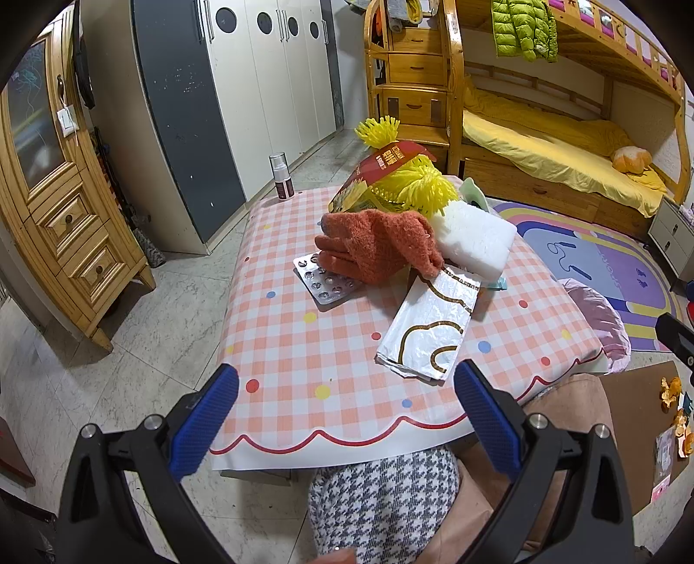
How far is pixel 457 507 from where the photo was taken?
15.4cm

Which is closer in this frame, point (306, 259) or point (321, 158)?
point (306, 259)

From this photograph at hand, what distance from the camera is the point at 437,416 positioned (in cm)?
20.2

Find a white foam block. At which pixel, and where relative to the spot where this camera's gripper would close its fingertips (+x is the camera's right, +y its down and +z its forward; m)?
(473, 243), offset (0.131, -0.086, 0.121)

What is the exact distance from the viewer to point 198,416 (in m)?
0.073

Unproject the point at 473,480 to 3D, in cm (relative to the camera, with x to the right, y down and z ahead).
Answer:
(11.3, 16.8, 17.5)

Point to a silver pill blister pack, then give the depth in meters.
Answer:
[325, 282], 0.328 meters

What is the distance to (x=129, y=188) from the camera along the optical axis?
2.935ft

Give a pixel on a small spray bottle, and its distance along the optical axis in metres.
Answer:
[282,178], 0.472 metres

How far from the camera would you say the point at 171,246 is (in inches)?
45.34

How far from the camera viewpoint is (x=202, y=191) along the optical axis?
1.000 m

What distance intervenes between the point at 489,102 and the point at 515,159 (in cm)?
111.5

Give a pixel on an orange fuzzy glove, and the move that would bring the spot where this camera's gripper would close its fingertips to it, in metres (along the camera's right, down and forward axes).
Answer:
(377,247), offset (0.033, -0.083, 0.147)

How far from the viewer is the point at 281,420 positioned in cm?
21.6

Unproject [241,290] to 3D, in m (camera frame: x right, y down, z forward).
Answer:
(-0.142, -0.004, 0.341)

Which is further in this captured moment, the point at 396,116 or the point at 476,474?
the point at 396,116

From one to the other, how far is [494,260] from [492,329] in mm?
76

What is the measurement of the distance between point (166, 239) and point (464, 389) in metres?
1.435

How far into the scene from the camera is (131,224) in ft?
3.220

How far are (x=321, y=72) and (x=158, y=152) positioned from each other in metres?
1.721
